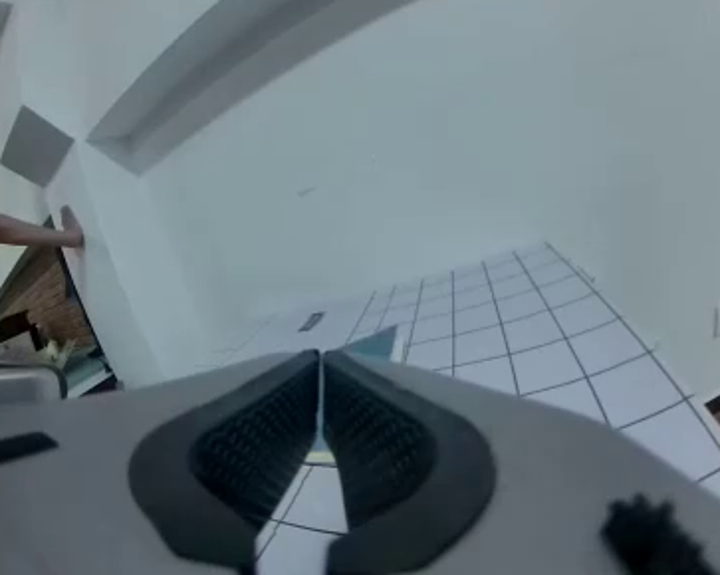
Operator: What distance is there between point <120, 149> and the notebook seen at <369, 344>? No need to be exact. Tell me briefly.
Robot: About 983 mm apart.
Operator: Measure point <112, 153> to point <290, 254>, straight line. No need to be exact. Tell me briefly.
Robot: Looks like 697 mm.
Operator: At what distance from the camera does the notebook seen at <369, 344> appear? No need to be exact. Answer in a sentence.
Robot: That's 463 mm.
